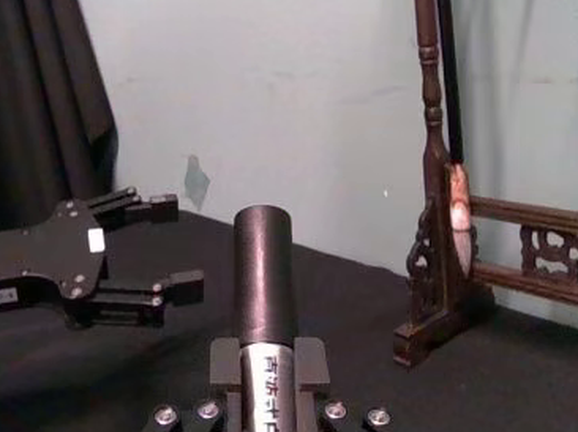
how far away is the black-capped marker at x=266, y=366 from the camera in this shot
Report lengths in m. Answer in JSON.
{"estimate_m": 0.154}
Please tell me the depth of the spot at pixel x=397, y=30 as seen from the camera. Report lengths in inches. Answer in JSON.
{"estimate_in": 19.5}
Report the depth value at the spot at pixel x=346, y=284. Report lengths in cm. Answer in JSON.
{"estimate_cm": 56.2}
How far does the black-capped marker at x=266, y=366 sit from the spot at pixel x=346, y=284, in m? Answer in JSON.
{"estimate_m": 0.413}
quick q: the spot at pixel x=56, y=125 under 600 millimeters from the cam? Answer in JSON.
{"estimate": false}
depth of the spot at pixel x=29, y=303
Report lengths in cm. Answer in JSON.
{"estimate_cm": 33.6}
